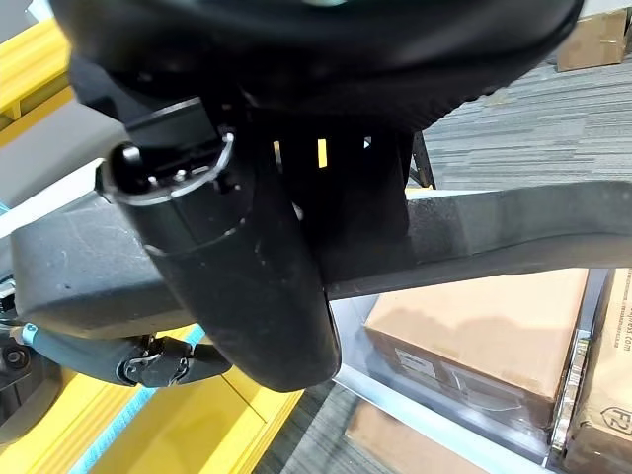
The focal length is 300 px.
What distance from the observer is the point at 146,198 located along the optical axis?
48 millimetres

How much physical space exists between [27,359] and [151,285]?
18.2 cm

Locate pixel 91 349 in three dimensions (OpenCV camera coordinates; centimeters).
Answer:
(-14.0, 6.4, 18.6)

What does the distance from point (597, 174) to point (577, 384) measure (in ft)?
3.499

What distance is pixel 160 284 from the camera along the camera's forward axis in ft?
0.289

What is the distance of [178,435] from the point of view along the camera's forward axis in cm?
59.3

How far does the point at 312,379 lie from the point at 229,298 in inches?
1.57

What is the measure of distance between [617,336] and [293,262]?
1.563 feet

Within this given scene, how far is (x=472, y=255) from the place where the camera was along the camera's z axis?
0.330ft

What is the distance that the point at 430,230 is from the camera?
9.3 centimetres

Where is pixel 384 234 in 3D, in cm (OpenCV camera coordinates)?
(2.1, -0.4, 9.0)

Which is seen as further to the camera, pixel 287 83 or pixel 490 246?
pixel 490 246

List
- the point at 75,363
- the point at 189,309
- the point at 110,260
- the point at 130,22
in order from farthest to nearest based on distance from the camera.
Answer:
the point at 75,363
the point at 110,260
the point at 189,309
the point at 130,22

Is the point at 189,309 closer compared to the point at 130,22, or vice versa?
the point at 130,22

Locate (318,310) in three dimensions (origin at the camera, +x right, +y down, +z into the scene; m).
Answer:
(0.001, 0.016, 0.076)

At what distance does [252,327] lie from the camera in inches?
2.73

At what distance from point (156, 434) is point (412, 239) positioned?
0.715 meters

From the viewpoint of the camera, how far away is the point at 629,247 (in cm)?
10.5

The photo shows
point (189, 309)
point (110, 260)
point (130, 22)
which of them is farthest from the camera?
point (110, 260)

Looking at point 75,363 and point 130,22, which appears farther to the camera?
point 75,363

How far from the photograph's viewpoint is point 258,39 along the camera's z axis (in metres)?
0.042

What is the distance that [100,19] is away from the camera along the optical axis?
0.038 meters

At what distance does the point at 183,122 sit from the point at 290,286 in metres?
0.038
